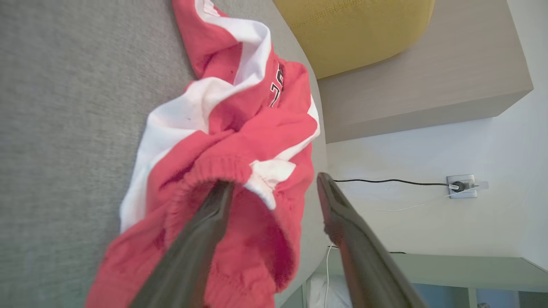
- So how far away from us is the point at <90, 233> in this picture?
- about 10.4 centimetres
- is the point at <96, 146> nearer to camera compared to the point at <372, 249>
Return a boolean.
- false
- Give me the range from the camera to the point at <42, 202>.
- about 8.6 centimetres
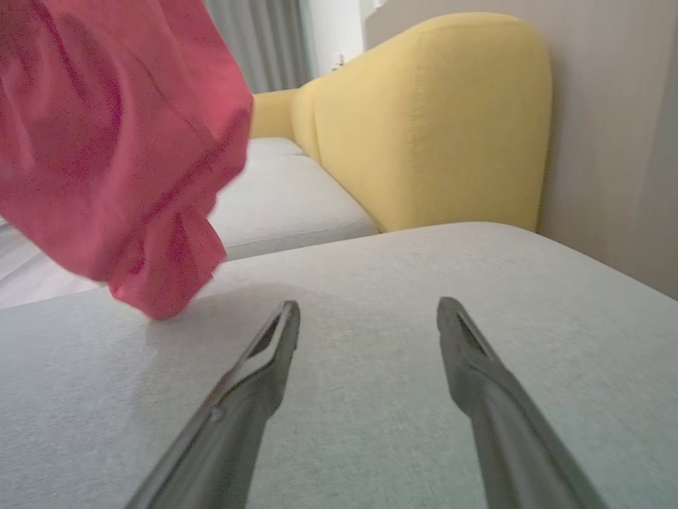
- So how far away from us is the point at <15, 370> in this picture?
- about 30.1 centimetres
- is the point at <341, 423> nearer to camera compared to the backrest @ <434, 120>
Return a boolean.
- true
- Give me the range from the camera to the point at <563, 165>.
- about 65.9 centimetres
